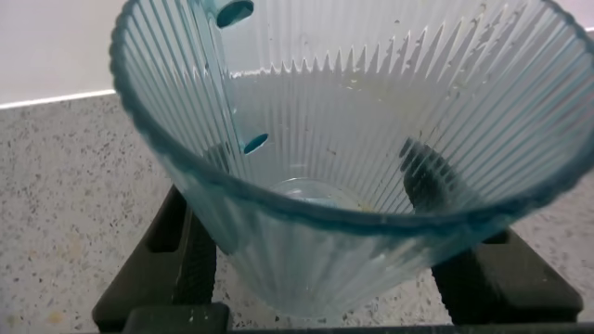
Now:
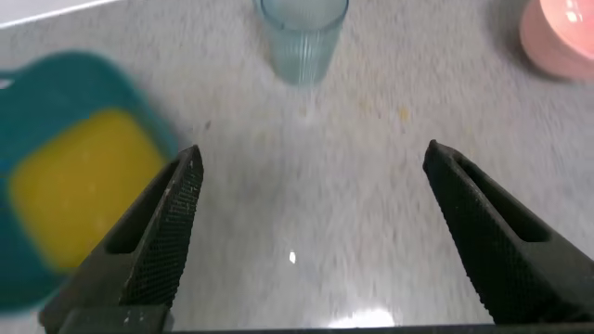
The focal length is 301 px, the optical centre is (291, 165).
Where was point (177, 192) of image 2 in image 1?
on the gripper
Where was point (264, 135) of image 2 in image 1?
out of view
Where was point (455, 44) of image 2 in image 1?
[582, 217]
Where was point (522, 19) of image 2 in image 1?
out of view
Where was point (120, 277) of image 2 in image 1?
on the gripper
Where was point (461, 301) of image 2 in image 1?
out of view
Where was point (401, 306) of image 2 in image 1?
out of view
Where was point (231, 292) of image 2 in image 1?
out of view
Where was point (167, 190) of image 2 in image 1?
on the gripper
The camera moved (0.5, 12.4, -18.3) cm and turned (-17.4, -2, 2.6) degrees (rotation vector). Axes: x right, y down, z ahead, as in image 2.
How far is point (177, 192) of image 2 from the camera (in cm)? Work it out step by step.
Match in image 1: it moves with the camera, so can't triangulate
Depth ≈ 9.4 cm
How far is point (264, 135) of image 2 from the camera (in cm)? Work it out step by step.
Match in image 1: out of view, so can't triangulate
Depth ≈ 35.9 cm
